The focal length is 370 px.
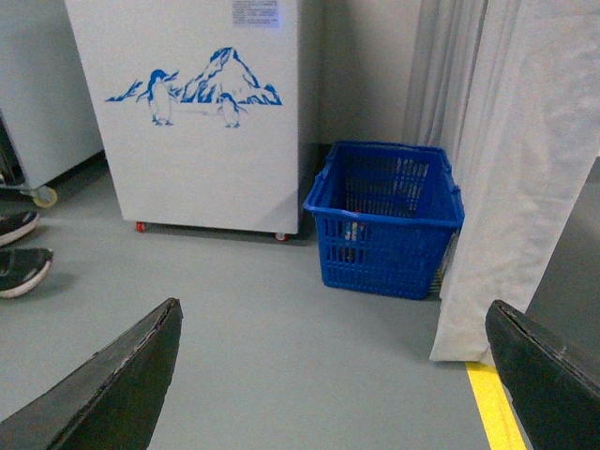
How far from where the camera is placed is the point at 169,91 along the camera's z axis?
83.8 centimetres

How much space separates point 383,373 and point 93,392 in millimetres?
721

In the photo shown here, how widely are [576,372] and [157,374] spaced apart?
0.088 metres

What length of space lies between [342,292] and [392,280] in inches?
4.96

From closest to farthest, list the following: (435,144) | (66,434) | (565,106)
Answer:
(66,434), (565,106), (435,144)

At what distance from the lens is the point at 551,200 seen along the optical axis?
499mm

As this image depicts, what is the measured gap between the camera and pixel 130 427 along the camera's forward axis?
0.077 metres

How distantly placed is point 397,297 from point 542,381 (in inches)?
33.13

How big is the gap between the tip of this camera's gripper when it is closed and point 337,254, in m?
0.746

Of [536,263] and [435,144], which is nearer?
[536,263]

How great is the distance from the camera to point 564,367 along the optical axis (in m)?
0.074

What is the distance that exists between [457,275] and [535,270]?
110mm

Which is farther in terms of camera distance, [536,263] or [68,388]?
[536,263]

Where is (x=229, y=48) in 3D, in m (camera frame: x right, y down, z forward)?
(-0.148, -0.379, 0.776)

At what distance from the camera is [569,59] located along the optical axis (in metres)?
0.423

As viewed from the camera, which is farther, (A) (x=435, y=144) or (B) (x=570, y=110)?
(A) (x=435, y=144)

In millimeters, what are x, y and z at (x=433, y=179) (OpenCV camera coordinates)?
(360, -136, 1008)

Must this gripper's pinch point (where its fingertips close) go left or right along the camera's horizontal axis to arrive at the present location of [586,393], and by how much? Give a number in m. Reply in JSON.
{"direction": "right", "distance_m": 0.046}

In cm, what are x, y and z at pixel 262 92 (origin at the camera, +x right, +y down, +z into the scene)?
(-8.3, -29.9, 81.1)

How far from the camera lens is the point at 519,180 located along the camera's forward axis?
50.1cm

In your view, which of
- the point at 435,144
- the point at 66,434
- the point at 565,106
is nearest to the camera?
the point at 66,434

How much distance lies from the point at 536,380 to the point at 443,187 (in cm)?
81.3

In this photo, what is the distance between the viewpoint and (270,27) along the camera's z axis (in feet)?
2.446

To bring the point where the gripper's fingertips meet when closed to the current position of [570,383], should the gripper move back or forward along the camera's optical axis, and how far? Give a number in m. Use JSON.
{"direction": "back", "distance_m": 0.028}

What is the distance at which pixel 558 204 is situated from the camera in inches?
19.64

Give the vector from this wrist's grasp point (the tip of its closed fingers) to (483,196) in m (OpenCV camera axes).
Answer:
(0.254, -0.070, 0.431)

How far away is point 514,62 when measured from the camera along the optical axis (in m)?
0.463
